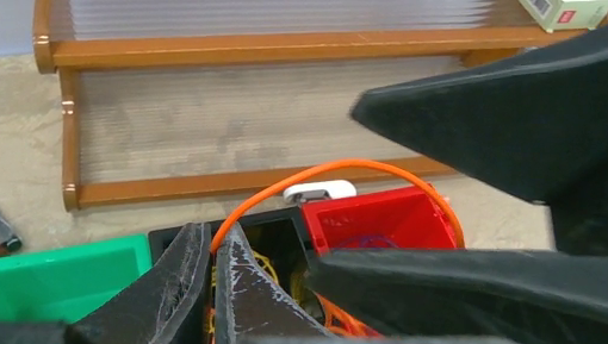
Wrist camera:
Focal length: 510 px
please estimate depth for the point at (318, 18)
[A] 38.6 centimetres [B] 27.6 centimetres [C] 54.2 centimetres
[C]
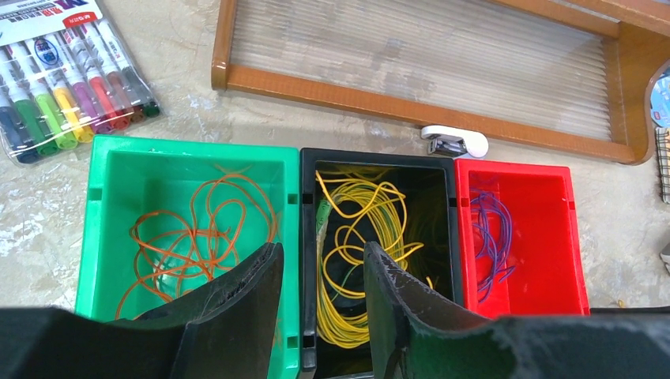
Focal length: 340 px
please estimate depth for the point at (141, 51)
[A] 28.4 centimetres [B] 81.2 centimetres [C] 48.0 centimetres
[A]
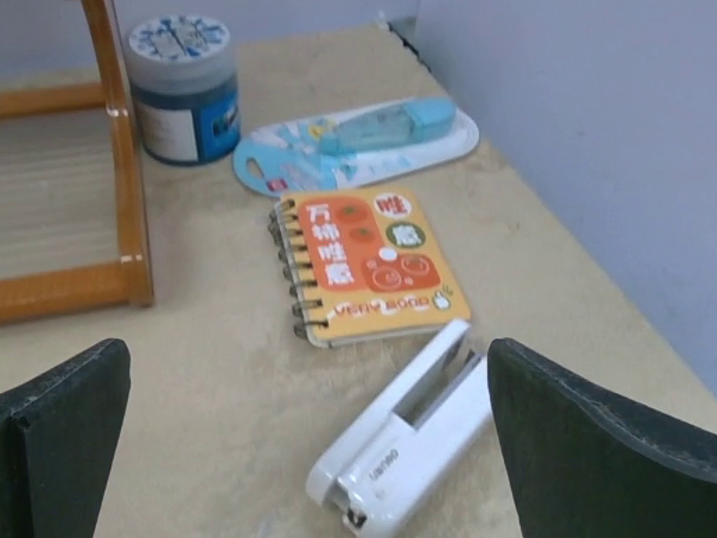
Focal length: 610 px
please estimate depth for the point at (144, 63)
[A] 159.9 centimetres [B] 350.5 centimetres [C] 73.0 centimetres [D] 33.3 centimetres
[D]
